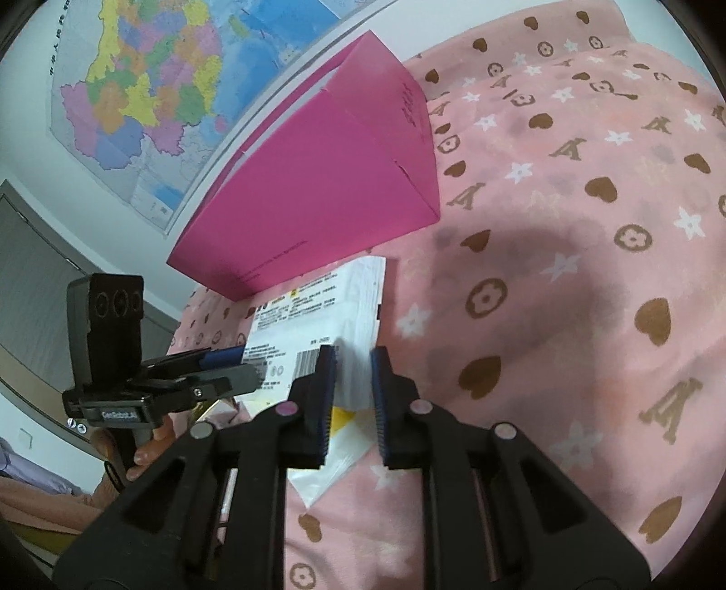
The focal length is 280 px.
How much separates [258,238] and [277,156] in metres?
0.09

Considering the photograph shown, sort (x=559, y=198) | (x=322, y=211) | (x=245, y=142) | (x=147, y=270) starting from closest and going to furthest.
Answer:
(x=559, y=198), (x=322, y=211), (x=245, y=142), (x=147, y=270)

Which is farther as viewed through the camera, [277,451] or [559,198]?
[559,198]

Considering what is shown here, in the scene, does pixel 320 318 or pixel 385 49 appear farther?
pixel 385 49

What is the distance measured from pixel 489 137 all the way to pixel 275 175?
0.16 m

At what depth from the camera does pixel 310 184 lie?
0.518 ft

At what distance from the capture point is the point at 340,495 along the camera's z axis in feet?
0.35

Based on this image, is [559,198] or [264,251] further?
[264,251]

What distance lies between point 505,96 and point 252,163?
222 millimetres

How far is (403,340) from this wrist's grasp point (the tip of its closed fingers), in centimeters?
2.8

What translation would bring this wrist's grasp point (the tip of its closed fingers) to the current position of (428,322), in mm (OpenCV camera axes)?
(36, -18, 5)

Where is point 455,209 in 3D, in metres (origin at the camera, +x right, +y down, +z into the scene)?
(0.065, -0.047, 0.162)

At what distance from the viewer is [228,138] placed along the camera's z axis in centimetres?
42.0

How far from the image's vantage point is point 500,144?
0.16m

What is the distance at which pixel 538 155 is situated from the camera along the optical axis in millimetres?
131

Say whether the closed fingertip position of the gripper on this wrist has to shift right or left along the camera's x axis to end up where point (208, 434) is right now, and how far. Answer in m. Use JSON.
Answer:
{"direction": "left", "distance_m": 0.041}

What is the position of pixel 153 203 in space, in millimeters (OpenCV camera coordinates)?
(-554, -229, 611)

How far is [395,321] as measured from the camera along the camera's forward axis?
149 mm

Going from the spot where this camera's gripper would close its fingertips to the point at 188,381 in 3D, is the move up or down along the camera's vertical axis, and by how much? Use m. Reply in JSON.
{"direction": "down", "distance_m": 0.021}

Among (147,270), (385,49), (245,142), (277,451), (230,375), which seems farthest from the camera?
(147,270)

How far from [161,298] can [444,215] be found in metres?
1.57

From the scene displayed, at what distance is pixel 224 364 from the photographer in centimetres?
20.7

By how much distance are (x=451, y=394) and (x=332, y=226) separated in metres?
0.13

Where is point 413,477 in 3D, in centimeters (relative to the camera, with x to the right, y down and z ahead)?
(2.5, 7.9, 9.3)

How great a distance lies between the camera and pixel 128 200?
615 mm

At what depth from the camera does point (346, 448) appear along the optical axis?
119 millimetres

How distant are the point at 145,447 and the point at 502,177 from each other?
32.3 cm
